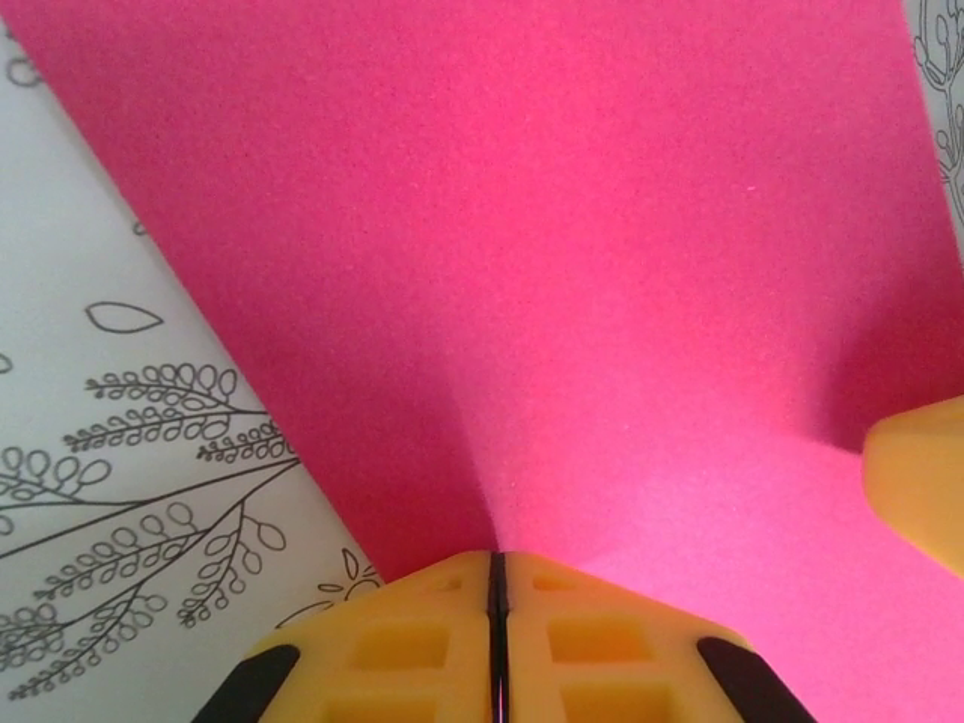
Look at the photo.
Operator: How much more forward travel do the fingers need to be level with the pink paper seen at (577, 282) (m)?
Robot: around 0.015 m
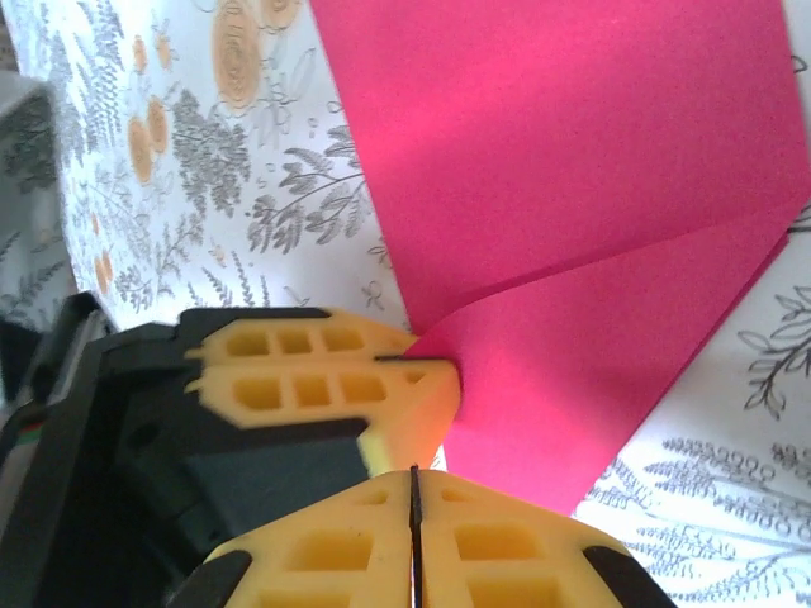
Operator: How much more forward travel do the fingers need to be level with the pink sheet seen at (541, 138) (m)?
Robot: around 0.039 m
